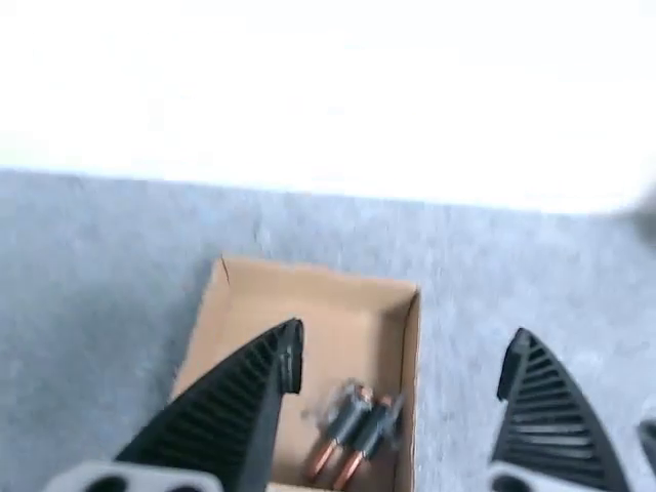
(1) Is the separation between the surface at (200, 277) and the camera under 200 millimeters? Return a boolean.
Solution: False
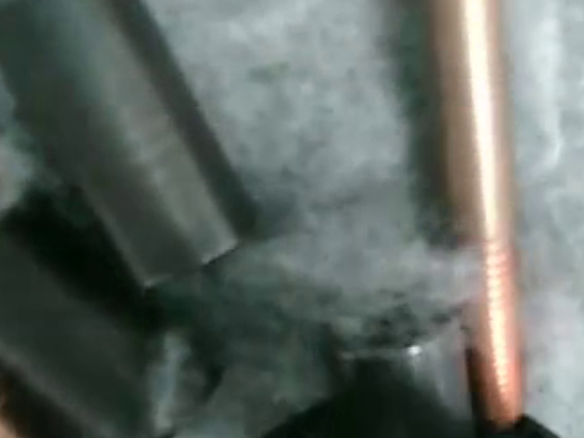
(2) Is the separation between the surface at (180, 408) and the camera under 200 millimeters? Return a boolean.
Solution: True
